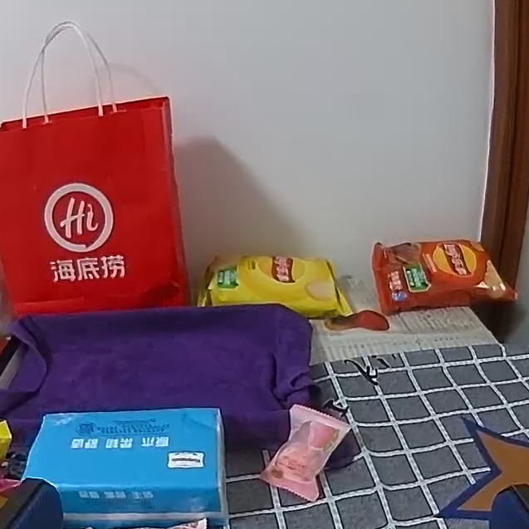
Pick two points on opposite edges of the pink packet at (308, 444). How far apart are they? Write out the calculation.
Real span: about 7.0 cm
Opposite edges: (288, 489), (322, 413)
Apparent span = sqrt((322 - 288)^2 + (489 - 413)^2) = 83 px
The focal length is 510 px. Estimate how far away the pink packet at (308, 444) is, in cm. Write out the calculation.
Distance from the camera = focal length * real span / apparent span = 510 * 7.0 / 83 = 43.0 cm
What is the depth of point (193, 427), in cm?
39.2
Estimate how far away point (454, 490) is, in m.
0.397
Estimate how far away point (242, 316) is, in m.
0.603
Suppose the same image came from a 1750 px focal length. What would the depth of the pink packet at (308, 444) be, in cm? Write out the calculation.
Distance from the camera = focal length * real span / apparent span = 1750 * 7.0 / 83 = 147.6 cm
